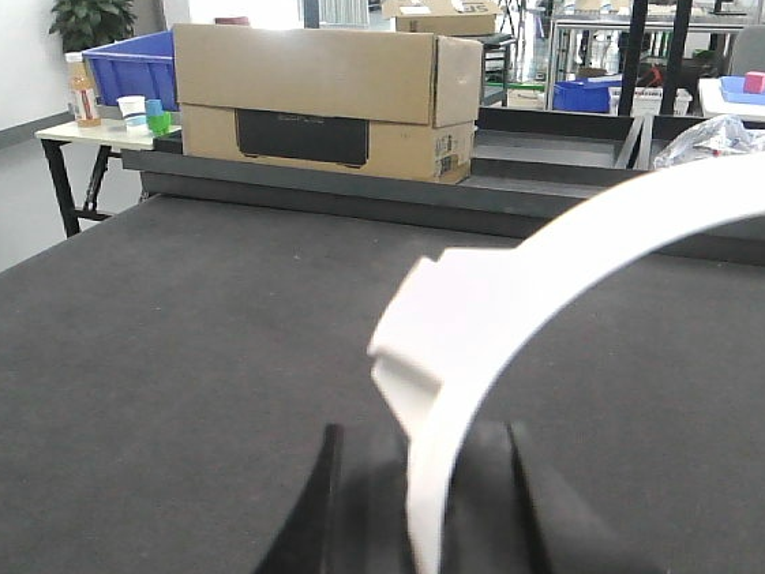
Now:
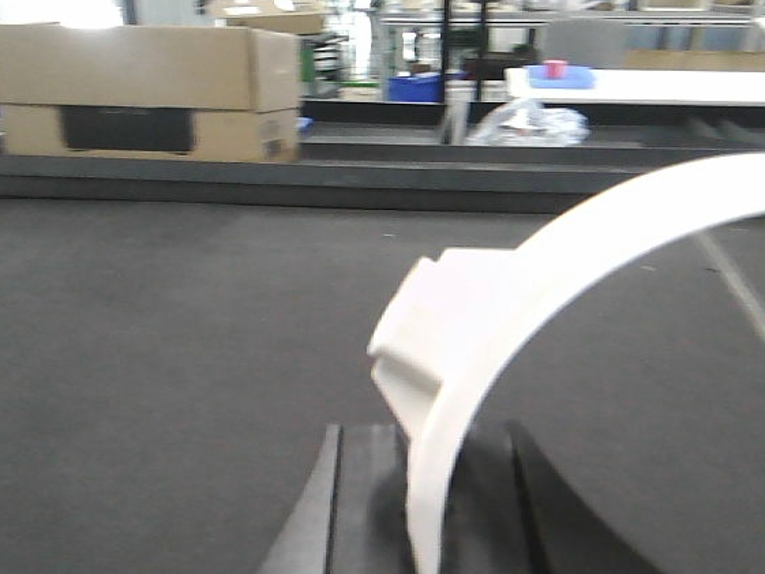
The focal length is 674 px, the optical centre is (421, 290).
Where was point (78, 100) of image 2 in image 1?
[254, 104]
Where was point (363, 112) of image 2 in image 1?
[537, 123]
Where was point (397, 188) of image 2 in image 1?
hidden
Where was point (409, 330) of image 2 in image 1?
moved
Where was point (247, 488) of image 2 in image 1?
out of view
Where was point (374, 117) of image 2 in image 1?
[549, 130]
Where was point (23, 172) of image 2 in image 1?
[199, 174]
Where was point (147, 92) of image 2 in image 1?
[324, 100]
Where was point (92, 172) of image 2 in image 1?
[262, 179]
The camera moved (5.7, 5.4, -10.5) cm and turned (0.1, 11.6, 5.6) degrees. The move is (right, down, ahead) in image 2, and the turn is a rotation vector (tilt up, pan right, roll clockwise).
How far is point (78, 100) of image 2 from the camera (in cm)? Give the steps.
In image 1: (254, 104)
Lens distortion: small
Corrected for the turn = (254, 104) rotated by (-0.1, -11.6, -5.6) degrees = (80, 116)
Disparity in y = 116 - 100 = 16 px
Pixels from centre = 116 - 290 = -174 px
Depth = (focal length * move down - pixels from centre * move ahead) / disparity = (674 * 5.4 - (-174) * (-10.5)) / 16 = (3639.6 - 1827) / 16 = 1812.6 / 16 = 113.3 cm
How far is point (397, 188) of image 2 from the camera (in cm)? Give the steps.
In image 1: hidden, so can't triangulate
Estimated depth: about 111.3 cm
